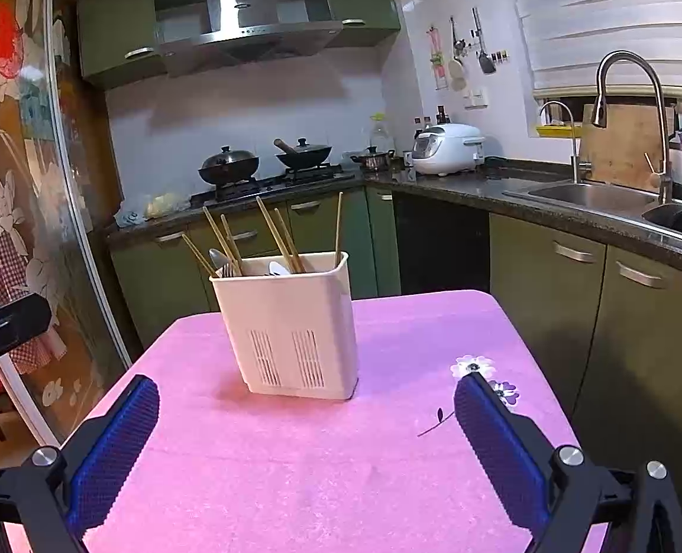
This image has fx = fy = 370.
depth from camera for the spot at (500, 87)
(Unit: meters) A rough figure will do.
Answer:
1.4 meters
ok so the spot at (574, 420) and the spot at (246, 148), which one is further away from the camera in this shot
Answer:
The spot at (246, 148)
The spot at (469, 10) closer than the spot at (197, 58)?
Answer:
Yes
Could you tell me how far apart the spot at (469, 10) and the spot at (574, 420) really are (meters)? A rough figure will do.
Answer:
1.7 meters
